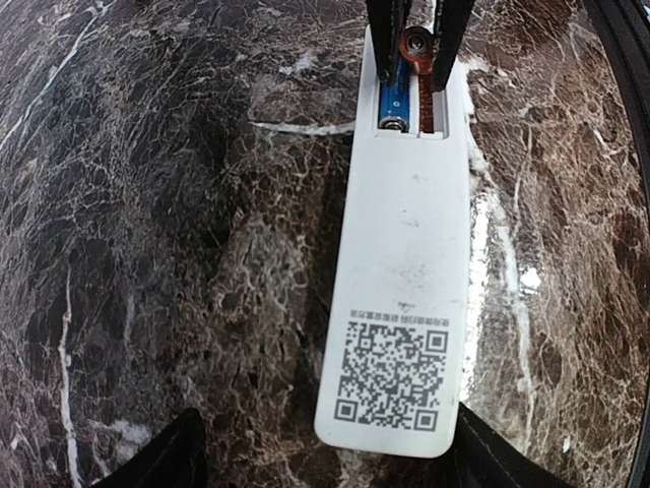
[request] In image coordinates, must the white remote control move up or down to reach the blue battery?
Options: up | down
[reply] up
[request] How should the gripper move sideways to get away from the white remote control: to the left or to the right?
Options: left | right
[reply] left
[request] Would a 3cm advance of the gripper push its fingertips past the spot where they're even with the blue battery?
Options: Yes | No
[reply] No
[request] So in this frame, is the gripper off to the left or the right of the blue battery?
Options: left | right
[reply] left
